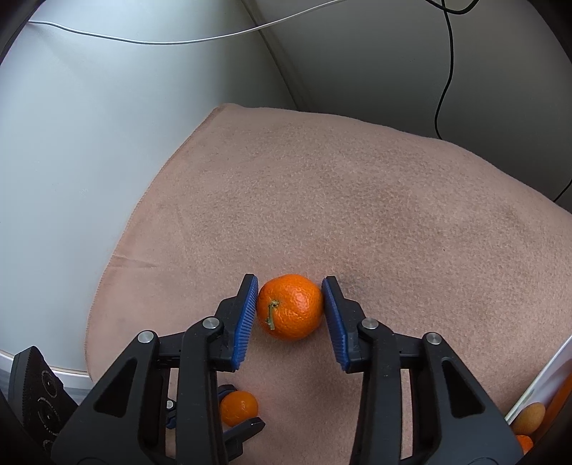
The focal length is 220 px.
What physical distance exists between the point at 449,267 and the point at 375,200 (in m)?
0.063

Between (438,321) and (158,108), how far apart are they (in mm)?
319

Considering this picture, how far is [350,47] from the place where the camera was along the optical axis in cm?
20.4

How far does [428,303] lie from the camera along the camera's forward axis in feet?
0.317

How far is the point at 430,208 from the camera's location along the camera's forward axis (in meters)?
0.114

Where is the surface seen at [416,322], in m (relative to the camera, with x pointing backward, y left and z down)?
(-0.095, -0.069, 0.052)

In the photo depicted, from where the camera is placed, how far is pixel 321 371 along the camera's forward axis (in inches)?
4.10

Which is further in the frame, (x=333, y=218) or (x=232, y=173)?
(x=232, y=173)

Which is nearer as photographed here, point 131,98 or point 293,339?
point 293,339

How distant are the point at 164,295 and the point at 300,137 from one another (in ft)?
0.599

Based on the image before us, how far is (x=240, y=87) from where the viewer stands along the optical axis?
279 millimetres

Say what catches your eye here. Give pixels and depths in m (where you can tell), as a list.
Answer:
- white container (547, 372)
- stemmed tangerine (290, 307): 0.099 m

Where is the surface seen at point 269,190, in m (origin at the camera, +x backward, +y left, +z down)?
(-0.167, 0.014, -0.027)

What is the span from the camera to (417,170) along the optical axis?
127mm

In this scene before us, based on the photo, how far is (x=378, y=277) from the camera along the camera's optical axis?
0.114 m

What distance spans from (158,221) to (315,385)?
21.0 centimetres

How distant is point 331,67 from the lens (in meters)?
0.256

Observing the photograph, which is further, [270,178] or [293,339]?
[270,178]
